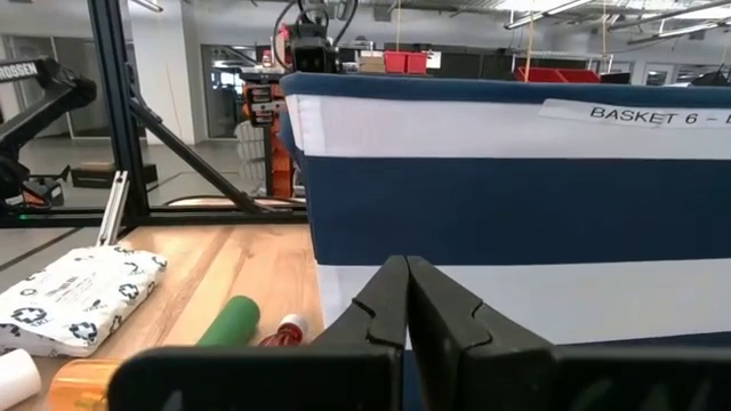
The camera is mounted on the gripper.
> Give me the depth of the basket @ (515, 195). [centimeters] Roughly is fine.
19 cm.
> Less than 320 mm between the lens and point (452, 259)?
Yes.
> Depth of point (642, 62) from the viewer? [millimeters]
4582 mm.
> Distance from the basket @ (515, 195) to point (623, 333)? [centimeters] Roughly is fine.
12 cm.
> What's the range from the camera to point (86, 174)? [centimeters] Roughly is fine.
427 cm.
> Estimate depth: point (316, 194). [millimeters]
183 mm.
